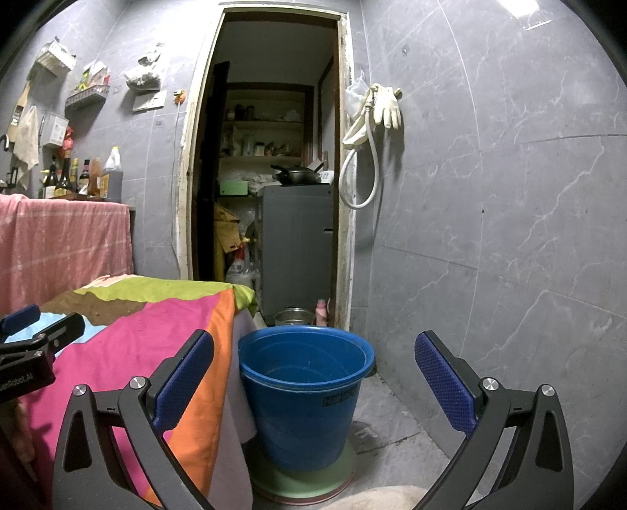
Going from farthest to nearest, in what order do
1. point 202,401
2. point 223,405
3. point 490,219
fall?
point 490,219 > point 223,405 > point 202,401

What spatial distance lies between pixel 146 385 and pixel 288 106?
2557mm

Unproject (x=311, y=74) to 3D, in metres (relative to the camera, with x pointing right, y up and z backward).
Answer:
(0.007, 1.783, -1.789)

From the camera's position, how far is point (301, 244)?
1382mm

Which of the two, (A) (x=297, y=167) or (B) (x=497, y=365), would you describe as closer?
(B) (x=497, y=365)

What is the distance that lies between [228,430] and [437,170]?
0.783 meters

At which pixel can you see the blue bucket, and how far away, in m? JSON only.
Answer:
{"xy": [306, 392], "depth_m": 0.311}

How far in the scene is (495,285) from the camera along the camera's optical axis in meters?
0.429

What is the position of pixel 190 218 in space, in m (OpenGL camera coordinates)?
(-0.512, 0.183, -0.921)

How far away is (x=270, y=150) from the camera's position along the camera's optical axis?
2.101m

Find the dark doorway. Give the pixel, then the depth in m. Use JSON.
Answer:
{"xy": [267, 176], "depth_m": 2.136}

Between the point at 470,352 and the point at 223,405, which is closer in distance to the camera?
the point at 223,405

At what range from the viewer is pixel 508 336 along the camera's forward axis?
37.6 cm

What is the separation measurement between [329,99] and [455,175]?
1.619 meters

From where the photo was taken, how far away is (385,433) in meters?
0.620

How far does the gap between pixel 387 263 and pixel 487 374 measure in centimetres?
59.3

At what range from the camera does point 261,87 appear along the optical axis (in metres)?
1.918

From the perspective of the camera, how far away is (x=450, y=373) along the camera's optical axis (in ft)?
0.245

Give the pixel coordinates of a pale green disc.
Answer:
[306,477]

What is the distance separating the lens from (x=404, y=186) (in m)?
0.793
